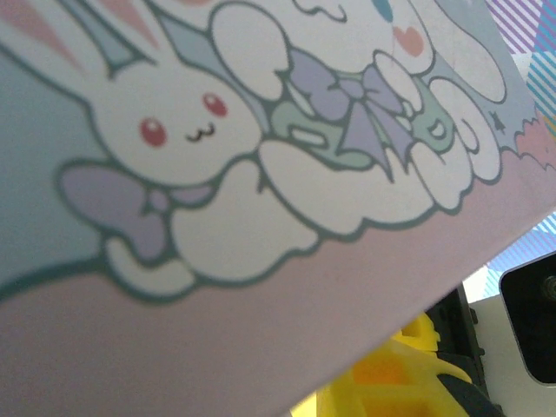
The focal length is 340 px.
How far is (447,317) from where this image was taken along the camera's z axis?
0.489ft

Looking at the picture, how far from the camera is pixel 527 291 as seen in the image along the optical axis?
127mm

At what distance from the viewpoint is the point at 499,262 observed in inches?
23.31

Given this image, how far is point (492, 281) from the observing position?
1.991 feet

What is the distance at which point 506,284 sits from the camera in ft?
0.443

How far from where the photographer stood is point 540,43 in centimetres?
48.0

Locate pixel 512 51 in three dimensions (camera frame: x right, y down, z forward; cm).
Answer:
(35.8, -23.7, 50.6)

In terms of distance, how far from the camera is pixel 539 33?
0.478 metres

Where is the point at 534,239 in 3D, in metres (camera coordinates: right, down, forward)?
(0.424, 0.048, 0.547)

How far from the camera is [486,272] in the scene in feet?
2.001

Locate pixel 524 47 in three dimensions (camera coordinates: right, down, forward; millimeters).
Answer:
(367, -237, 493)

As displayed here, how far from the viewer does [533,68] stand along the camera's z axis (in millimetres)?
491
